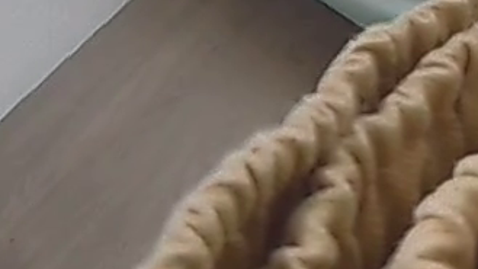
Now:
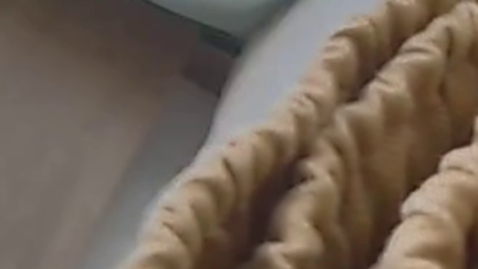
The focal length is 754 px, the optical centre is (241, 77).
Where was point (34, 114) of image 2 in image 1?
[222, 100]
